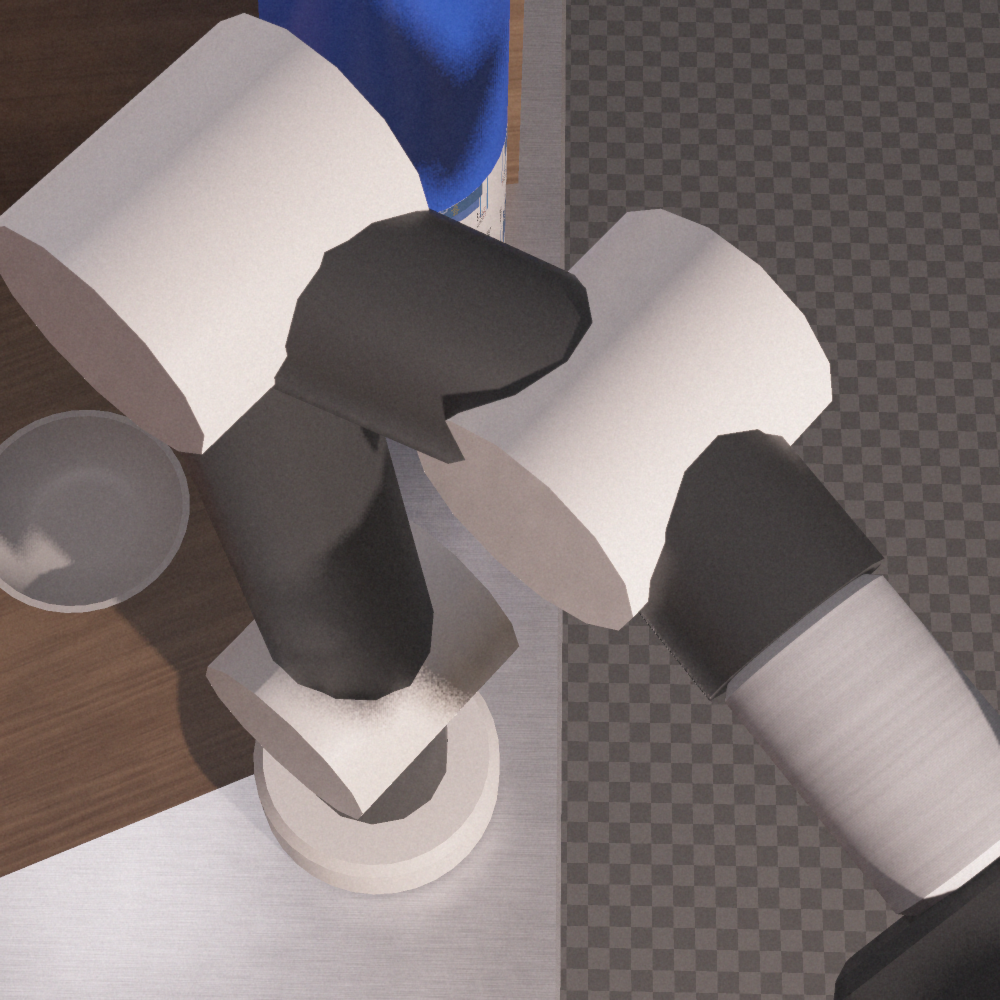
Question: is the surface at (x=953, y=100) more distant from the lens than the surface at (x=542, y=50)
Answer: Yes.

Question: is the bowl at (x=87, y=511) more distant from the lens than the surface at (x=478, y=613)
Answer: Yes.

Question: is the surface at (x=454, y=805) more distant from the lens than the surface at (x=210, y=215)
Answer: Yes.

